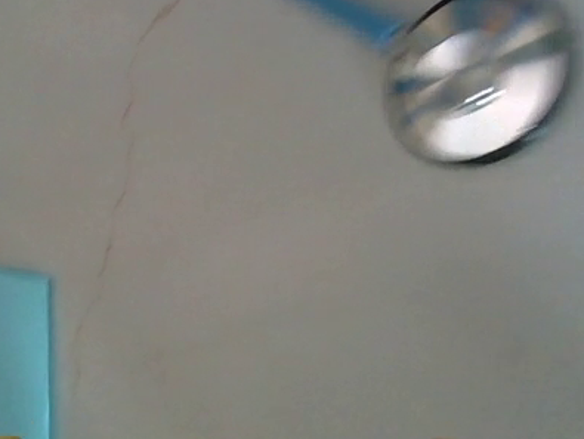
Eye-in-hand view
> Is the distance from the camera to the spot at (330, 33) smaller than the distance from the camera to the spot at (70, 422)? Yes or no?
yes
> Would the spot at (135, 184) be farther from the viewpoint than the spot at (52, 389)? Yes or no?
no
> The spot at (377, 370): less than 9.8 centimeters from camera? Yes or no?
no
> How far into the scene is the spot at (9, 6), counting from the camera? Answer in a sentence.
From where the picture was taken, the spot at (9, 6) is about 26.5 centimeters away.
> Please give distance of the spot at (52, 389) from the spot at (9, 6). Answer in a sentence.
The estimated distance from the spot at (9, 6) to the spot at (52, 389) is 18.4 centimeters.
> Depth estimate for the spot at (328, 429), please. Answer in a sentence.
Looking through the camera, the spot at (328, 429) is about 19.3 centimeters away.
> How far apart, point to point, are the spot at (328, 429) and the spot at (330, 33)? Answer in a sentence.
The vector from the spot at (328, 429) to the spot at (330, 33) has a length of 12.8 centimeters.
